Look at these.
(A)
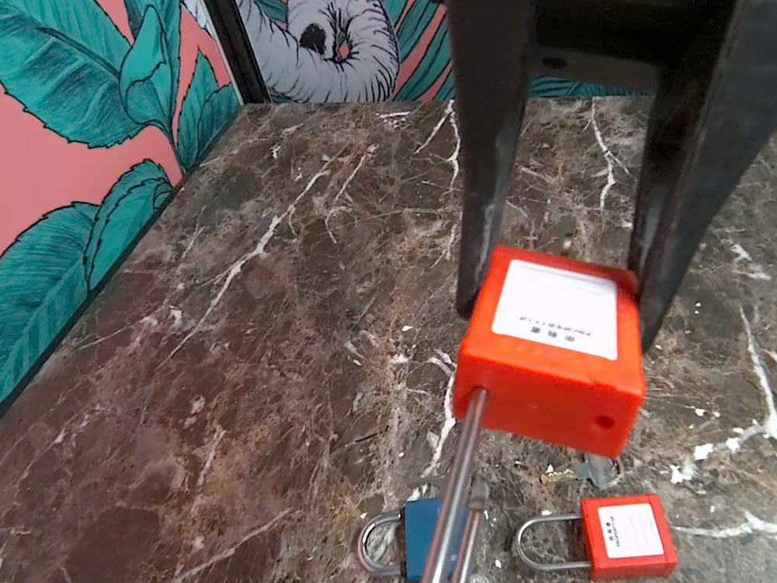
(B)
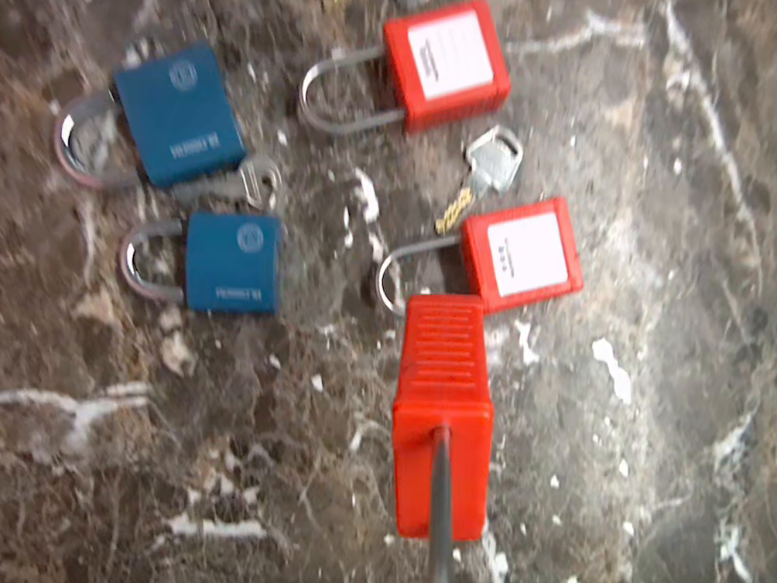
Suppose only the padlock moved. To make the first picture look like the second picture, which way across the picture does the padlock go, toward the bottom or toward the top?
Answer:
Toward the top.
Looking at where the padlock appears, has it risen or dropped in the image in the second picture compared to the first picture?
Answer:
Risen.
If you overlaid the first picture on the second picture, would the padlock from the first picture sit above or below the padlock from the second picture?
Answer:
Below.
